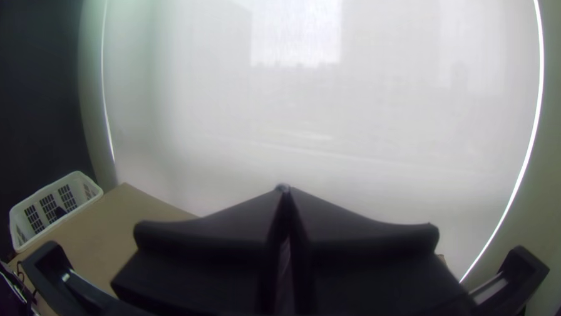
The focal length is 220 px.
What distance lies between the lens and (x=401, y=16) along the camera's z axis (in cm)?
37.3

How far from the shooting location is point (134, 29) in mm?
624

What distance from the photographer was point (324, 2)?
16.54 inches

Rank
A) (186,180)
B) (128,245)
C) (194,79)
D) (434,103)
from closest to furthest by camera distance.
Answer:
1. (434,103)
2. (128,245)
3. (194,79)
4. (186,180)

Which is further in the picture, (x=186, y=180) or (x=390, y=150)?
(x=186, y=180)

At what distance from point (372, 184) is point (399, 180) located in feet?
0.26

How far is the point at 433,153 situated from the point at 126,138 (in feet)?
3.98

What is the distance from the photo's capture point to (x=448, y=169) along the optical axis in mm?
468

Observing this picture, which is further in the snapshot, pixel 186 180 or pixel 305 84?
pixel 186 180

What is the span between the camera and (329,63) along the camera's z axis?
0.48m

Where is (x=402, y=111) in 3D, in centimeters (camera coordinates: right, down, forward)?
(30.1, -10.8, 46.3)

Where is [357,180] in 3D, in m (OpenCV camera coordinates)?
(0.210, 0.064, 0.565)

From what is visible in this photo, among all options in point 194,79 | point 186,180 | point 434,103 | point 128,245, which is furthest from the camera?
point 186,180

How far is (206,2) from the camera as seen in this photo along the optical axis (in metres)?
0.51

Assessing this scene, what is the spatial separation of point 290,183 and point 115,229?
0.60 meters

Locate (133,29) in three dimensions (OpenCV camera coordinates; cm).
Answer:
(-63.7, -51.8, 62.8)

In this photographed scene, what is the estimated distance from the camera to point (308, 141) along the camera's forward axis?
568 mm

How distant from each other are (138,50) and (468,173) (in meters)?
1.24

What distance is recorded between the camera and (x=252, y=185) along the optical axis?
67.9 cm

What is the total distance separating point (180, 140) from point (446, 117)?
0.84 m

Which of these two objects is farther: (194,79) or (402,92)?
(194,79)

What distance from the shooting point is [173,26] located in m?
0.57

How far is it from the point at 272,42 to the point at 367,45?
0.791 ft
